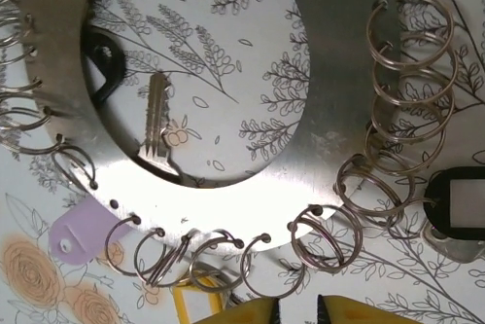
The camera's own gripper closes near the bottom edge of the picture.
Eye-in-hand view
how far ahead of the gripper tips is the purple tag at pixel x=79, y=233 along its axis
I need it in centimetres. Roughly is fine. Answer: 6 cm
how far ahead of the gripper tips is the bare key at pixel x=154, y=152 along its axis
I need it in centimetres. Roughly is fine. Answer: 7 cm
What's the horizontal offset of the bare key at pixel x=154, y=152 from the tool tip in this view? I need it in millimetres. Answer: Left 55 mm
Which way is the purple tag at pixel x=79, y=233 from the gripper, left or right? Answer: Left
